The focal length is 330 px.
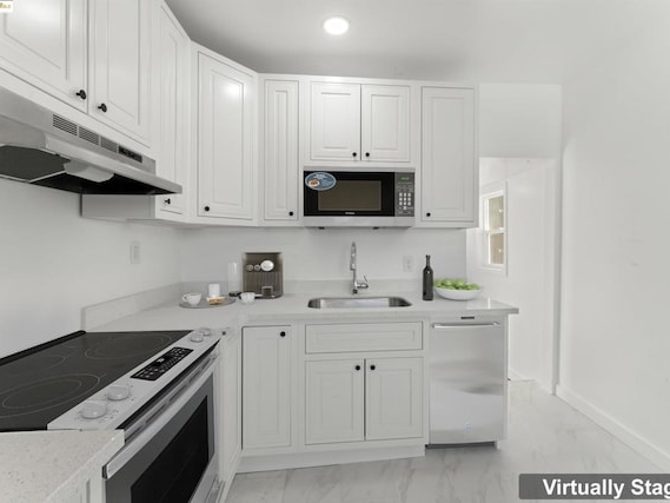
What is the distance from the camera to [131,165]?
121 cm

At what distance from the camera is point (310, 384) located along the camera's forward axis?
1.85m

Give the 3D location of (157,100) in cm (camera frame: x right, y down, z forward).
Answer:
(-82, -70, 156)

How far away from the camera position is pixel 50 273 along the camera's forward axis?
1349mm

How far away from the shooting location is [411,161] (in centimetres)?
220

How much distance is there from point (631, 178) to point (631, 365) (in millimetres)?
1185

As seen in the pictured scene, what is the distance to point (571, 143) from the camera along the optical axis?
8.21 ft

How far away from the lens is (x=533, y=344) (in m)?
2.94

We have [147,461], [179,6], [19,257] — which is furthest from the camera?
[179,6]

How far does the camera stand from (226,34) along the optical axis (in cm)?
205

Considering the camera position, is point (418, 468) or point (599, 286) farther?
point (599, 286)

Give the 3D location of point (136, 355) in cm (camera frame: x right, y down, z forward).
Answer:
(-69, 36, 118)

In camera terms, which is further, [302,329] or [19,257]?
[302,329]

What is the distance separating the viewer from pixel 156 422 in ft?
3.07

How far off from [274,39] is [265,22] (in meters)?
0.16

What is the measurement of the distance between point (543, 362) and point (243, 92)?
315 centimetres

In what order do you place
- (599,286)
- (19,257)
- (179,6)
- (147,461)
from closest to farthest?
1. (147,461)
2. (19,257)
3. (179,6)
4. (599,286)

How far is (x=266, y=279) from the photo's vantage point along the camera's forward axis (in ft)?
7.54

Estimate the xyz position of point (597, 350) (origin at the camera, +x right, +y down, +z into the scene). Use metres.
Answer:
(1.87, 0.70, 2.25)

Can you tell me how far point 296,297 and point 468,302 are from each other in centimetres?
116

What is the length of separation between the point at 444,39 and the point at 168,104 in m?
1.66

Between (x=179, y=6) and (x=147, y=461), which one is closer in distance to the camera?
(x=147, y=461)

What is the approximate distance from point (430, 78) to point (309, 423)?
257 centimetres
